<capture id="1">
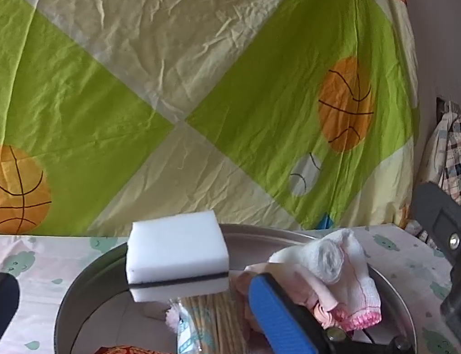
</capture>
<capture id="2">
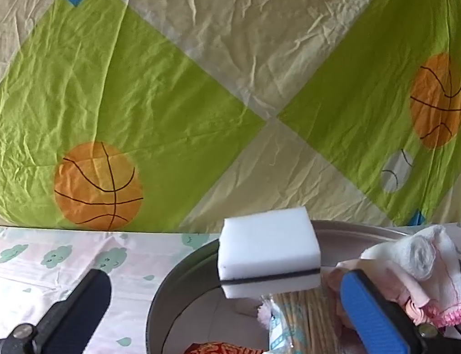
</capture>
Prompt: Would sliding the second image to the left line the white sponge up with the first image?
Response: yes

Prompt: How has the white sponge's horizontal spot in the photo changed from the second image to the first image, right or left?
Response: left

